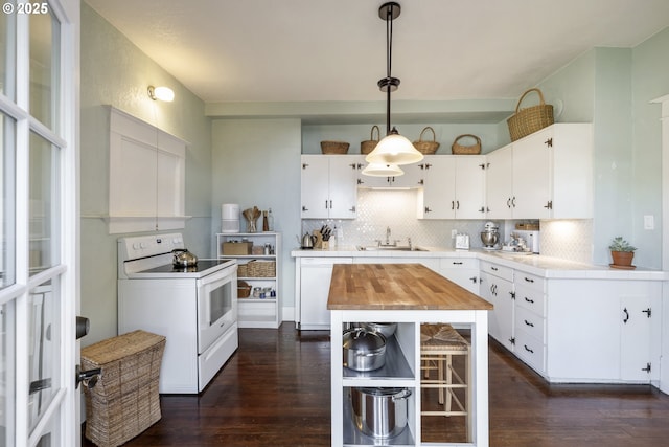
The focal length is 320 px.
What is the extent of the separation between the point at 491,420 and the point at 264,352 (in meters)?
2.08

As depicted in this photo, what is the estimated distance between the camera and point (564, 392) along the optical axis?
8.05 feet

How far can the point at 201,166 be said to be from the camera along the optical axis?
3904 mm

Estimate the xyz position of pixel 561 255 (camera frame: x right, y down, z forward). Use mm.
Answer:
(2276, 324, 3164)

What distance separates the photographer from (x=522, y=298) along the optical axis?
114 inches

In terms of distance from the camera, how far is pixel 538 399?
235 cm

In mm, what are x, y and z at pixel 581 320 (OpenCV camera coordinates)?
(1984, 780, 2537)

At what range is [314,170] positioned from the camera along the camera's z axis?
4.09 meters

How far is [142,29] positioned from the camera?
2.48m

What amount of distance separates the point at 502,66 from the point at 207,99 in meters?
3.31

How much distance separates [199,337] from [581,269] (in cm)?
307

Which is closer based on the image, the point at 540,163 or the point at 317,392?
the point at 317,392

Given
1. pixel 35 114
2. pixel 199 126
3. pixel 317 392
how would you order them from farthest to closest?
pixel 199 126, pixel 317 392, pixel 35 114

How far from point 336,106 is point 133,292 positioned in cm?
295

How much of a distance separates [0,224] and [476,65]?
11.5 feet

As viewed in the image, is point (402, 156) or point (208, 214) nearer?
point (402, 156)

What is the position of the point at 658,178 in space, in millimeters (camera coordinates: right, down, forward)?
(2610, -363, 2551)

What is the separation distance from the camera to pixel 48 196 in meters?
0.78

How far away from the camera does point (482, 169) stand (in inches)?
160

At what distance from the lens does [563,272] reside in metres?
2.53

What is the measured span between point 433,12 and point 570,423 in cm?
294

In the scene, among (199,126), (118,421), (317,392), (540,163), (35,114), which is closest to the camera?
(35,114)

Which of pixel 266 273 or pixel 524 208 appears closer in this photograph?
pixel 524 208
